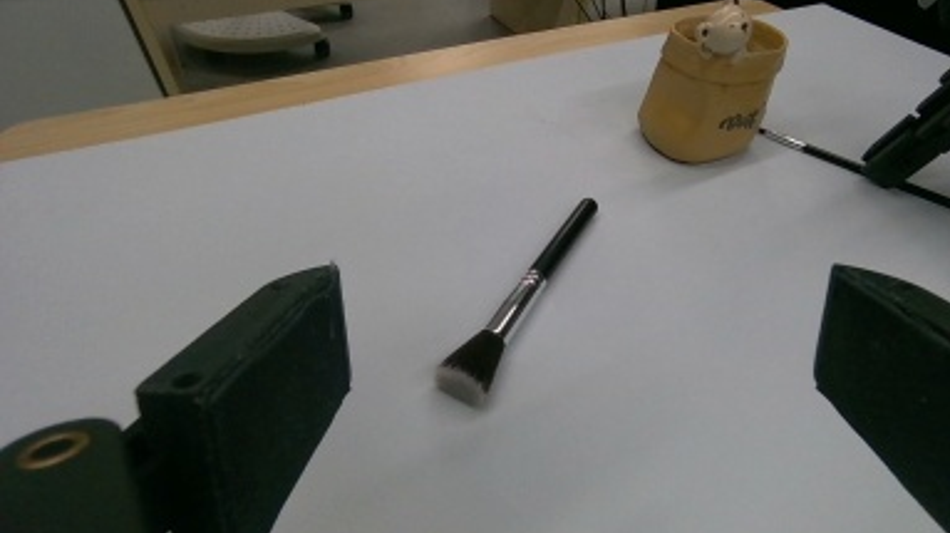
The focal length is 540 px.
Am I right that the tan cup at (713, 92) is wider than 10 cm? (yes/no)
No.
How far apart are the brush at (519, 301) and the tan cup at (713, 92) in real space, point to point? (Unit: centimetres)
The 3D distance between the brush at (519, 301) and the tan cup at (713, 92) comes to 18.7 cm.
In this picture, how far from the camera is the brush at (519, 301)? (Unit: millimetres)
Along the camera's viewing axis, the brush at (519, 301) is 260 mm out.
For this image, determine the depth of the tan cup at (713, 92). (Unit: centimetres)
Seen from the camera, the tan cup at (713, 92) lies at a depth of 33.4 cm.
